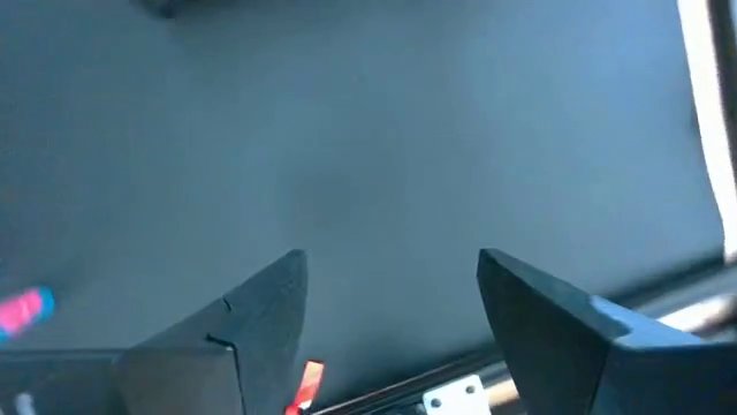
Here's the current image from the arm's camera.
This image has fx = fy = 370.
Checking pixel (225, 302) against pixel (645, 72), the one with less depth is pixel (225, 302).
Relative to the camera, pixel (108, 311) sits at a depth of 292 mm.
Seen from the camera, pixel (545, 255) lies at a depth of 319 mm.
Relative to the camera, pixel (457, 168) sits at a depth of 301 mm.
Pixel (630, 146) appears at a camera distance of 313 mm.
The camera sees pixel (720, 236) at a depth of 333 mm.
